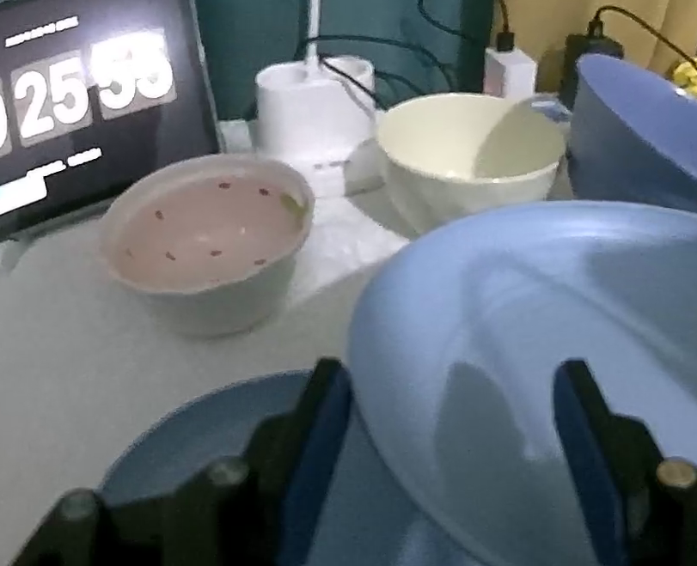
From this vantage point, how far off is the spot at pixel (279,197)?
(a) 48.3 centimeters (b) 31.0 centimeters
b
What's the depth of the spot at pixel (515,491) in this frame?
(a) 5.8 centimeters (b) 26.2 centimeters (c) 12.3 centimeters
c
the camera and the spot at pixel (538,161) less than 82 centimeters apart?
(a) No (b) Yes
b
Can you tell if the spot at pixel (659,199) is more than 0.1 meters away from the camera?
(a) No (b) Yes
b
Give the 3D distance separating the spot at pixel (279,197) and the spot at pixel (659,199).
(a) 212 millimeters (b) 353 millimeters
a
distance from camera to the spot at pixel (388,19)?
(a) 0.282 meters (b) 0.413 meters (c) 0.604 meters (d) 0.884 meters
b
